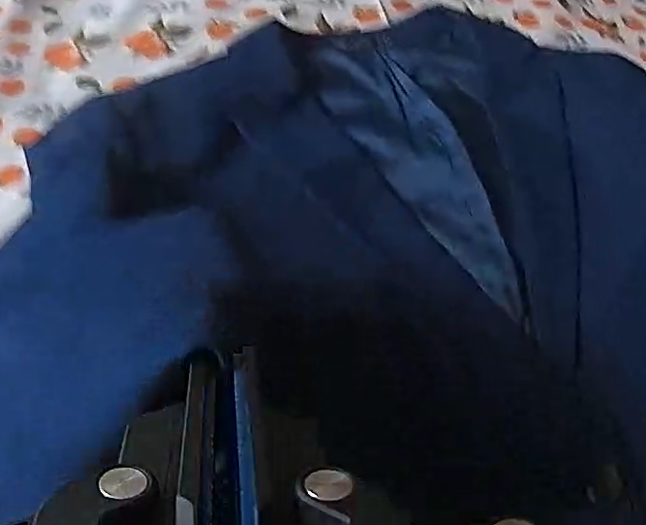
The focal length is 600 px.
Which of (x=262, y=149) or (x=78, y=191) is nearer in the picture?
(x=78, y=191)

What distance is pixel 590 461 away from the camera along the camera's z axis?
237 millimetres

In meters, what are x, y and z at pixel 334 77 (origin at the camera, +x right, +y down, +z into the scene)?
(0.010, -0.130, 0.410)

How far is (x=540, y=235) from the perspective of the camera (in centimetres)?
32.8

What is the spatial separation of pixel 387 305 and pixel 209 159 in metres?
0.141

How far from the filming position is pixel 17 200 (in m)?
0.326

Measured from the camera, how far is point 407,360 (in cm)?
27.2

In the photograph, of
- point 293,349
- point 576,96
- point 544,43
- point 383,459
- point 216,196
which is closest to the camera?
point 383,459

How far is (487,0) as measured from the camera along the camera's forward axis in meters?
0.523

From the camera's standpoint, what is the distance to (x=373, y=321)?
0.285 meters

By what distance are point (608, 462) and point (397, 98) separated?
0.271 m

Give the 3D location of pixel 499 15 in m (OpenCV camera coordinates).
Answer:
(0.171, -0.224, 0.506)

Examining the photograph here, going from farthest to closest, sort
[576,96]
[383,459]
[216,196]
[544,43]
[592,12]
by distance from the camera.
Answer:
[592,12] → [544,43] → [576,96] → [216,196] → [383,459]

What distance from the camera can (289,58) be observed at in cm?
40.0

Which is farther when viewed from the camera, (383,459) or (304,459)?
(383,459)

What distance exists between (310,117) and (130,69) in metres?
0.150

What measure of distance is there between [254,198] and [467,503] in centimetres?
19.8

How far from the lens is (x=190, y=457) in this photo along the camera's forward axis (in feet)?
0.292

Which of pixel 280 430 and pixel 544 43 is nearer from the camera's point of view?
pixel 280 430

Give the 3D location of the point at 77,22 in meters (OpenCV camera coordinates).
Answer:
(-0.209, -0.209, 0.457)

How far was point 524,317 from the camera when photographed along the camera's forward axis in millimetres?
297

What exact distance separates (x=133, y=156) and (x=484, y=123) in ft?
0.758

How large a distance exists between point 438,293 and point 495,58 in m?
0.209
